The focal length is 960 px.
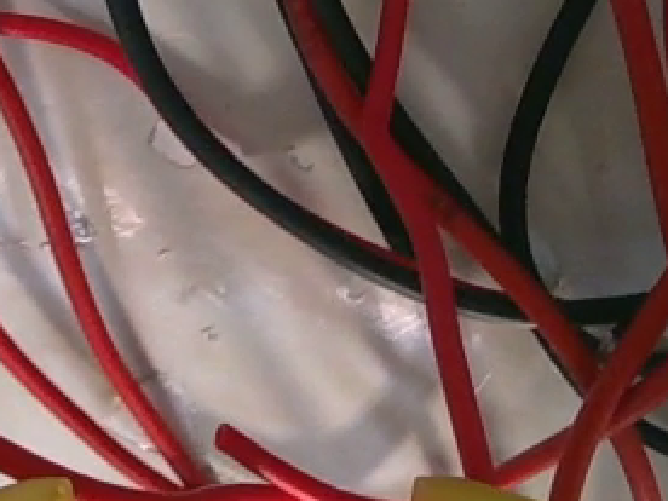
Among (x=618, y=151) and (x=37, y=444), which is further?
(x=37, y=444)

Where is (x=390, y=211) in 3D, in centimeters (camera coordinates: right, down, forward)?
(0.7, -0.5, 12.1)

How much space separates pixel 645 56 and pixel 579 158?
2.1 cm

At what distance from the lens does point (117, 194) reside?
0.126 m

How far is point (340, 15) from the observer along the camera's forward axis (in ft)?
0.353

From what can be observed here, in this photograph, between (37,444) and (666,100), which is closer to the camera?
(666,100)

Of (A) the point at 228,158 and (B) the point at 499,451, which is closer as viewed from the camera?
(A) the point at 228,158

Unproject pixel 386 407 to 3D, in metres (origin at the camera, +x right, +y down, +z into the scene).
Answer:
(0.007, 0.022, 0.137)

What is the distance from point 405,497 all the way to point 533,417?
0.022 m

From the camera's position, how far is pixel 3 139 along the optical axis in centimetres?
12.4

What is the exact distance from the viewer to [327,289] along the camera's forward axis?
0.130 m

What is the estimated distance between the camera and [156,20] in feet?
0.384

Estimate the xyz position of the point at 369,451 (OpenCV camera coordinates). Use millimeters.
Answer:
(5, 28, 140)

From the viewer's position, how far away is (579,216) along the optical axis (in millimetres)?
124

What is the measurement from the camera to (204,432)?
140mm

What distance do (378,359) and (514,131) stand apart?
3.7 cm

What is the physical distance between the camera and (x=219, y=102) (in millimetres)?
121

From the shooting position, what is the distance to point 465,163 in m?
0.122

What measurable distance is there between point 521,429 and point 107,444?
0.058 m

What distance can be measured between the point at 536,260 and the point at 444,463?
3.3 cm

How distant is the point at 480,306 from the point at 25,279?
0.062 metres
